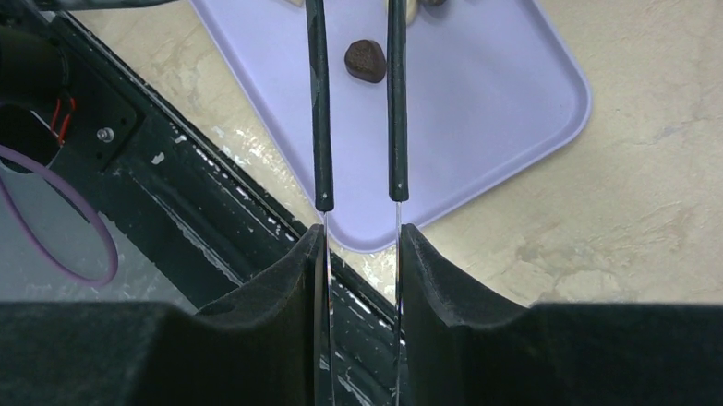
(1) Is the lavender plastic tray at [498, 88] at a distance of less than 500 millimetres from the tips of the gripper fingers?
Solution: Yes.
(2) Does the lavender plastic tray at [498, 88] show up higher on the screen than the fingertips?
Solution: Yes.
